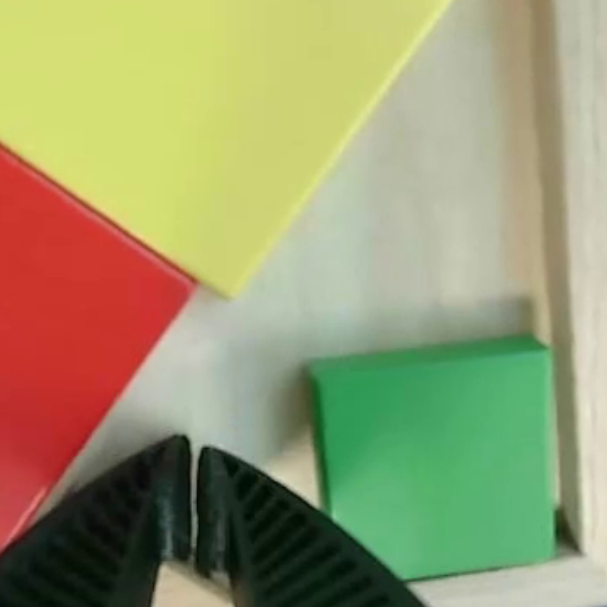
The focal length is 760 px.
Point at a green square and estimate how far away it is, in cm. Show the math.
Pixel: (436, 451)
Endpoints: (320, 476), (556, 448)
Apparent size = sqrt((556 - 320)^2 + (476 - 448)^2) = 238 px
Physical size ≈ 3.6 cm
Distance = focal length * physical size / apparent size = 760 * 3.6 / 238 = 11.5 cm
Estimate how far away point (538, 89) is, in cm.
10.9
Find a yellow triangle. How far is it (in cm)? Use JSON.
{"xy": [175, 65], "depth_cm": 10.0}
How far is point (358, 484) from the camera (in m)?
0.11
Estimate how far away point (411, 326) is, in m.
0.12
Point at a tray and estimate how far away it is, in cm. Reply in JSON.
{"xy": [594, 253], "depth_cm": 11.0}
